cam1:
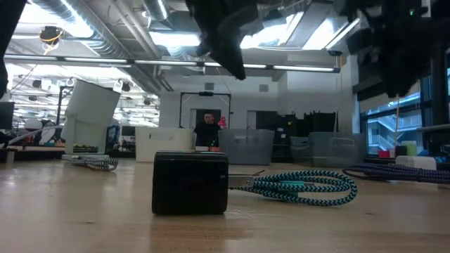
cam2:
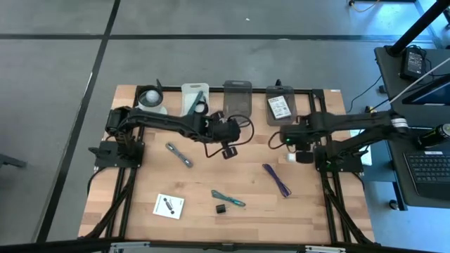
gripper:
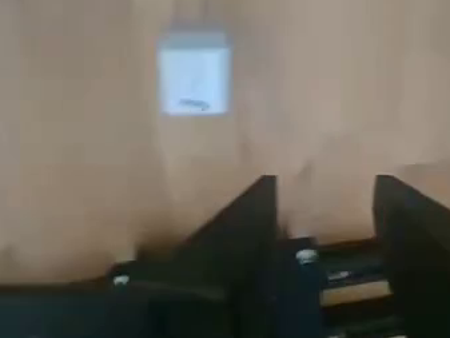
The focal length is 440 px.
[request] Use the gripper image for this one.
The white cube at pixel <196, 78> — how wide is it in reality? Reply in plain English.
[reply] I'd put it at 3.4 cm.
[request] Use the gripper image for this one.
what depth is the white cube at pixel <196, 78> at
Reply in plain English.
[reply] The depth is 21.2 cm.
